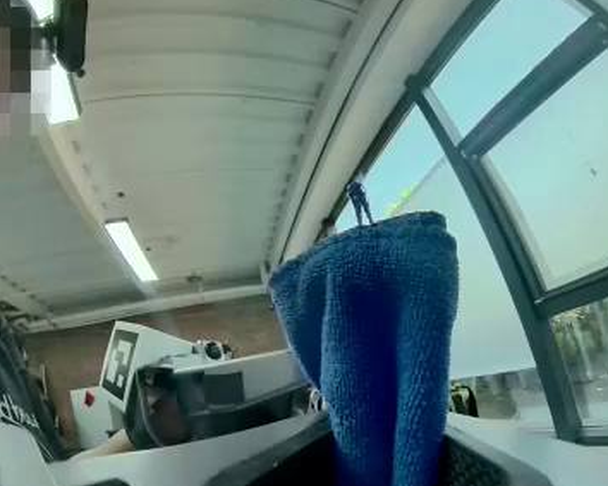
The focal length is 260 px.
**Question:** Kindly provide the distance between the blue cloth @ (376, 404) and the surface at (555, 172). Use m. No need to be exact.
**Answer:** 1.2 m

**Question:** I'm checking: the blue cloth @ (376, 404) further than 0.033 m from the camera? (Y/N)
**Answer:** Y

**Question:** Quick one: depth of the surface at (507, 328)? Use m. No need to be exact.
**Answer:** 1.0 m

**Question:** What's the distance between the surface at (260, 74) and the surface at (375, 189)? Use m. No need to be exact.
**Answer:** 1.2 m

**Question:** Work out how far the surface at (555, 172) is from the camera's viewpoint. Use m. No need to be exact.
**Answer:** 0.7 m

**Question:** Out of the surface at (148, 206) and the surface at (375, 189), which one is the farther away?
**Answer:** The surface at (148, 206)

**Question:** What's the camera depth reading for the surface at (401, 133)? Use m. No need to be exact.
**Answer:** 1.7 m

